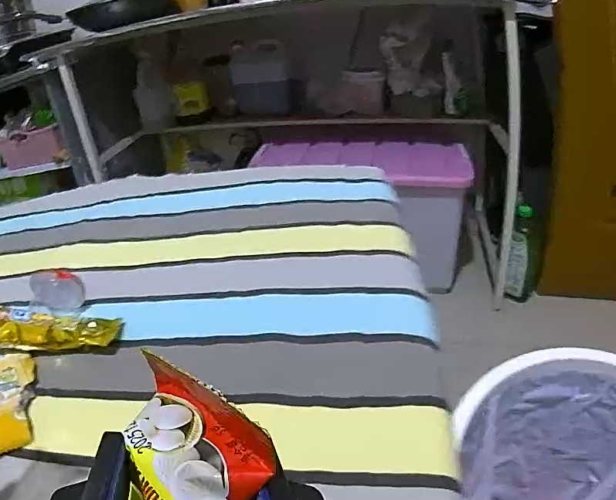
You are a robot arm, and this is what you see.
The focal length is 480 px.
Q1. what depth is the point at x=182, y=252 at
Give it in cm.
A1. Its depth is about 41.3 centimetres.

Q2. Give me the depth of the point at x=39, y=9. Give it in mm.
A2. The depth is 1320 millimetres.

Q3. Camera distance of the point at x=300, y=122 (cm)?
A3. I'd say 124.8 centimetres.

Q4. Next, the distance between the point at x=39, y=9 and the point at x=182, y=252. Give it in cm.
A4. It's about 147.3 centimetres.

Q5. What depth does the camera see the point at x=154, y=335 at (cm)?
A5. Its depth is about 31.4 centimetres.

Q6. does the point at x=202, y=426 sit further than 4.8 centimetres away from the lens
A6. yep

